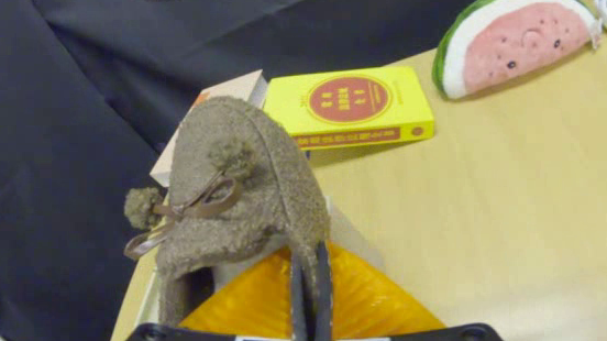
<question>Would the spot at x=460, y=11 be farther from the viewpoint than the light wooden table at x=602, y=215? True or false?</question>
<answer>true</answer>
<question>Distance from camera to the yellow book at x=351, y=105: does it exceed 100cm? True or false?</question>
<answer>false</answer>
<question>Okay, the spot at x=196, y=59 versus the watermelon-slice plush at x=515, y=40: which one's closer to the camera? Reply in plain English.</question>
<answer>The watermelon-slice plush at x=515, y=40 sits closer.</answer>
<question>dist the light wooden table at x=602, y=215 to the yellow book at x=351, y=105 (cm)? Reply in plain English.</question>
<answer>My estimate is 40.4cm.</answer>
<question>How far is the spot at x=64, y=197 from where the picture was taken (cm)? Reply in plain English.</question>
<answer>Estimated at 80.2cm.</answer>
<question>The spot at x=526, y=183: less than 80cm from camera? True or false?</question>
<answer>true</answer>
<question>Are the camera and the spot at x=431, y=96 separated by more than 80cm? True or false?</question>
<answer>false</answer>
